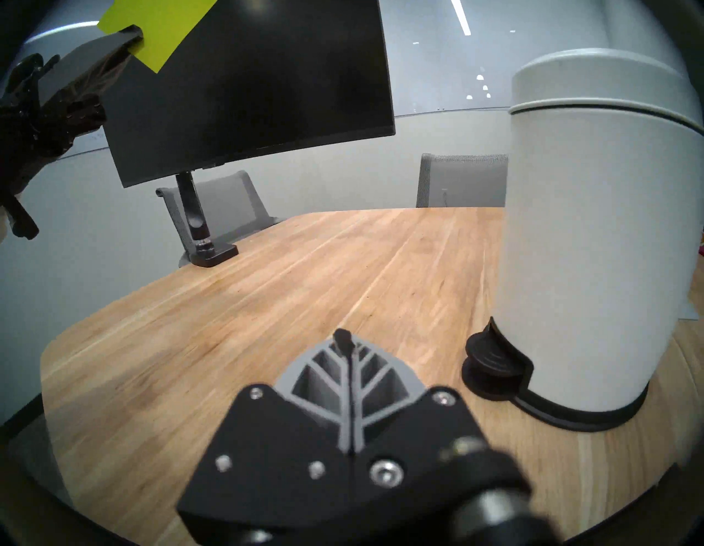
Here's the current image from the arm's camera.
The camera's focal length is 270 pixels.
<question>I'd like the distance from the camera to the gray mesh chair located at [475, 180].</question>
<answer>980mm.</answer>
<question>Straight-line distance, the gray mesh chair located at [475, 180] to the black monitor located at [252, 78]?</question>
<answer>858mm.</answer>
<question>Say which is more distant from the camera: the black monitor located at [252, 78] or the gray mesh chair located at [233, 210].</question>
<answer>The gray mesh chair.</answer>
